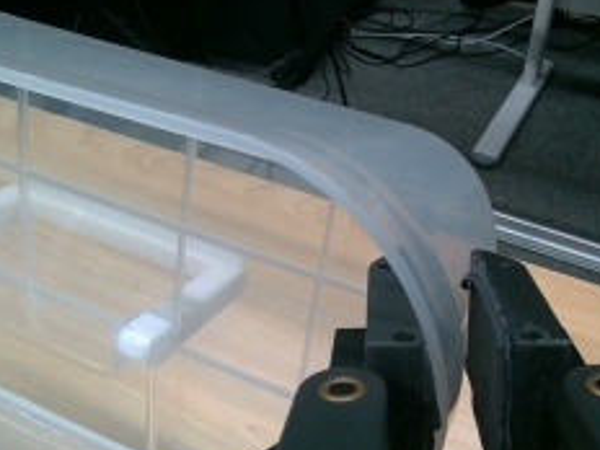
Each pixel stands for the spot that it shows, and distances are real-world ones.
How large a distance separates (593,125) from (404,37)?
26.53 inches

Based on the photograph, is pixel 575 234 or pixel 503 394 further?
pixel 575 234

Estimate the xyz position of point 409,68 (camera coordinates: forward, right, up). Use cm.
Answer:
(170.9, 33.8, 47.7)

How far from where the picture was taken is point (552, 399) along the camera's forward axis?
6.8 cm

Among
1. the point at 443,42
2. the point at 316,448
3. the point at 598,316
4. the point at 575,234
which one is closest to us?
the point at 316,448

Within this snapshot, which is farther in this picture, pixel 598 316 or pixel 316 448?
pixel 598 316

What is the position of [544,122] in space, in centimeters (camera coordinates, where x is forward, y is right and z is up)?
(147.2, 66.9, 28.4)

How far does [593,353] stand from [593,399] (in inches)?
12.27

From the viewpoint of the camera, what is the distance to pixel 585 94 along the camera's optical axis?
5.052ft

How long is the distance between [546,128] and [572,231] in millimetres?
379

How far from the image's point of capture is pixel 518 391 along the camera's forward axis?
0.070 m

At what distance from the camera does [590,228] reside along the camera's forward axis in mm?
1205

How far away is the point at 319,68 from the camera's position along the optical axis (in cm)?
174.6

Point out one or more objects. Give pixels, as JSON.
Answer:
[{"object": "carry handle", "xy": [107, 226]}]

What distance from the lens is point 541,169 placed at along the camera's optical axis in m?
1.351

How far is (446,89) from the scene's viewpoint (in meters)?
1.617

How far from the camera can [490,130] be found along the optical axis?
142.6cm

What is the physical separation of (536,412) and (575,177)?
1.422 m
